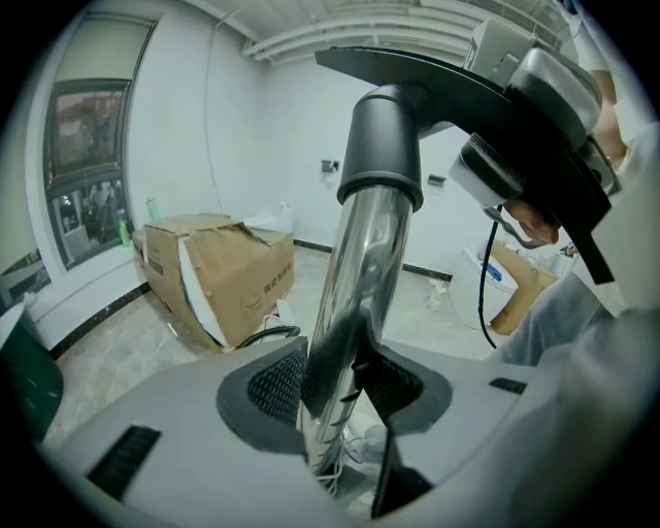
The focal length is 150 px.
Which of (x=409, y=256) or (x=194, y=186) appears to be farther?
(x=409, y=256)

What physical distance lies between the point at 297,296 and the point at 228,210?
1340 millimetres

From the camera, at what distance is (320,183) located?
1.666 metres

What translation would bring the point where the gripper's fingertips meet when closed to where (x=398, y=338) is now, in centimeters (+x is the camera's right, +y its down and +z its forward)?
(43.7, 47.3, 83.3)

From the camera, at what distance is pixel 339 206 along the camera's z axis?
173.1cm

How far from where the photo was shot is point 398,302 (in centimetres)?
126.9

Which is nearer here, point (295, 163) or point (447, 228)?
point (447, 228)

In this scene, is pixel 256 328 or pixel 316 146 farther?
pixel 316 146

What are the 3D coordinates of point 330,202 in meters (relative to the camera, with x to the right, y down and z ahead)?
(-0.026, -0.678, 1.737)

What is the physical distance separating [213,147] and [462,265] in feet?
9.050

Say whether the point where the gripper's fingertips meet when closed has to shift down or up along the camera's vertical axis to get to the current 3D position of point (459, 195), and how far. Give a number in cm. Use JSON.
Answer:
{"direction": "up", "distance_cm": 74.1}

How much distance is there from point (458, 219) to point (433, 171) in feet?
1.894

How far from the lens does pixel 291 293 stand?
1.221m

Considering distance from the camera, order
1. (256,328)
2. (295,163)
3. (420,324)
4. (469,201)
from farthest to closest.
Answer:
(295,163) > (469,201) > (420,324) > (256,328)

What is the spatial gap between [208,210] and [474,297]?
2626mm

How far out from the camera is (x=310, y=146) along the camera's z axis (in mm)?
1513

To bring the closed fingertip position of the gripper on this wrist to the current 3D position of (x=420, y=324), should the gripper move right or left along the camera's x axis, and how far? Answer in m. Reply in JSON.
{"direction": "right", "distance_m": 0.667}

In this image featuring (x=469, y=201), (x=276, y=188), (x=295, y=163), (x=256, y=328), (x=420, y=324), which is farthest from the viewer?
(x=276, y=188)

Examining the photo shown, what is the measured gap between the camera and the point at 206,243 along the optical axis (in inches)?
19.38

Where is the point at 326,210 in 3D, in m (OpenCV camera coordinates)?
(-0.075, -0.595, 1.789)

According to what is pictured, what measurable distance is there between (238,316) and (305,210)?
1.474 meters

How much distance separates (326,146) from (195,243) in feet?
5.342

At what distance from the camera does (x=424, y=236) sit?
158.9 cm

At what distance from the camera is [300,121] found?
4.606ft

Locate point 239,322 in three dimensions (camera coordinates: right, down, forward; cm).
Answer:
(-48.0, 31.7, 70.4)

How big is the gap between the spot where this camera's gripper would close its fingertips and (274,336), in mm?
903

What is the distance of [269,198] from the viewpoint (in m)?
1.892
